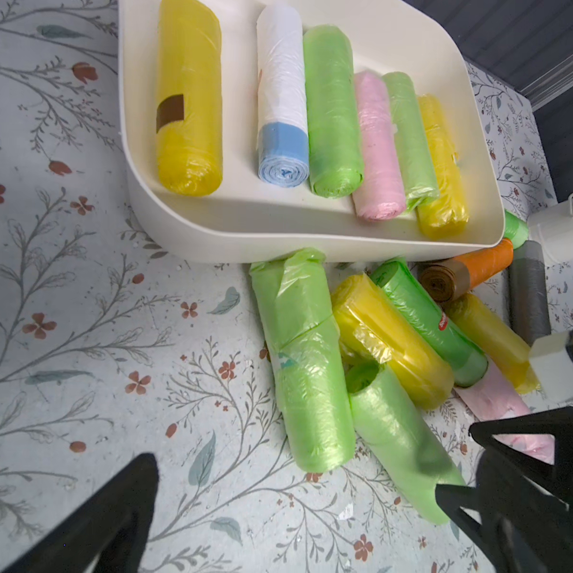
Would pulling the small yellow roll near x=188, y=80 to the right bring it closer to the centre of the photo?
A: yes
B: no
A: yes
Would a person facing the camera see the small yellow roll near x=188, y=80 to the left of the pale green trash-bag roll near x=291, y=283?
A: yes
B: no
B: no
